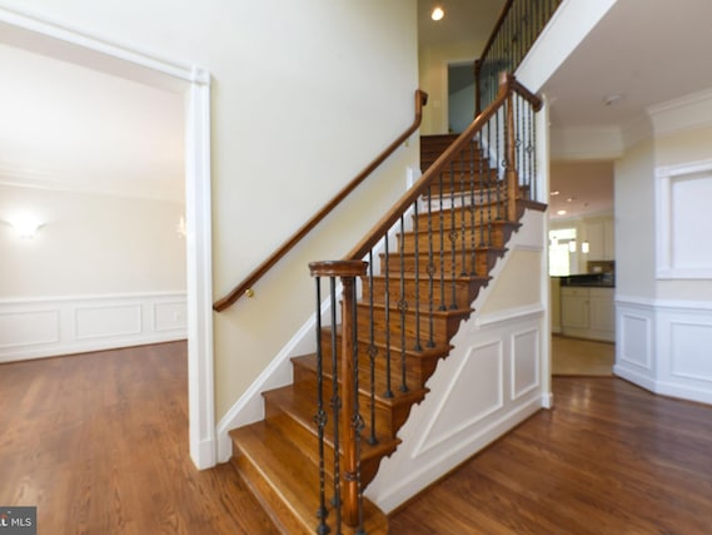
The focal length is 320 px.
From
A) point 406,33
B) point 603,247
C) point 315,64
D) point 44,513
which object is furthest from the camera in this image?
point 603,247

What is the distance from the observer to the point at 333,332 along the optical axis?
4.06 feet

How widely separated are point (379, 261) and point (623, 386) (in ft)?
9.45

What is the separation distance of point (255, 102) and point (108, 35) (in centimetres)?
79

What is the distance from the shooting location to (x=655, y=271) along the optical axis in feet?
10.3

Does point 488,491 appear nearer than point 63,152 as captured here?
Yes

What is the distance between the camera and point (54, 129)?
10.3 ft

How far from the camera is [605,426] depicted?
2410 mm

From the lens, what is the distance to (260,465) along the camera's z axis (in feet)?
5.26

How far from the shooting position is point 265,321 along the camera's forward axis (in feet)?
6.93

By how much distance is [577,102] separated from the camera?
114 inches

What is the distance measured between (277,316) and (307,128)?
4.56 feet

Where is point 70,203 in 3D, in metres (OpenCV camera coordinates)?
(-4.12, -0.92, 4.50)

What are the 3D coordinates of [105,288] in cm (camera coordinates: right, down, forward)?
(-383, 33, 478)

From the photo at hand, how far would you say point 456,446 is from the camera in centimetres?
190

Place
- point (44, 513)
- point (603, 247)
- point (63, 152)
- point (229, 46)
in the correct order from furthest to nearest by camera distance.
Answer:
point (603, 247)
point (63, 152)
point (229, 46)
point (44, 513)

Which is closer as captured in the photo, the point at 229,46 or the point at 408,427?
the point at 408,427

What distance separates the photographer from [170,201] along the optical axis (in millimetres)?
5379

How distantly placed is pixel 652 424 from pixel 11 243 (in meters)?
7.13

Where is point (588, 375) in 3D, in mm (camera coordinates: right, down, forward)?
(2610, 1211, 3616)

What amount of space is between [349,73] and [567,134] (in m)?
2.60

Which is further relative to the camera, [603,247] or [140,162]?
[603,247]

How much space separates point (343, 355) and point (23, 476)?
2.10 metres
